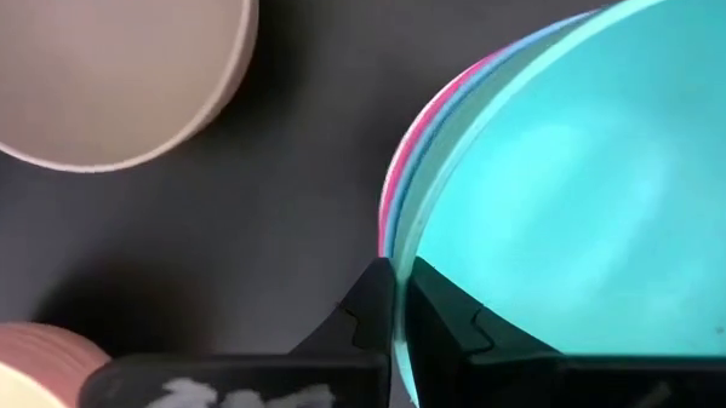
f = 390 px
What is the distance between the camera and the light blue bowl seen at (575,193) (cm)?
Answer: Roughly 15.0 centimetres.
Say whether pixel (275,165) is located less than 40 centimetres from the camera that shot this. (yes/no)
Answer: Yes.
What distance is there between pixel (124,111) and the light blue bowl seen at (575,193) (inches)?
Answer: Roughly 8.5 inches.
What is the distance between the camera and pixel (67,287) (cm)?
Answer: Roughly 25.6 centimetres.
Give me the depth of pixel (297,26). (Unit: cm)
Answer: Roughly 21.5 centimetres.
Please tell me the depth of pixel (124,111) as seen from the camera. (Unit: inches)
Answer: Roughly 7.9 inches.
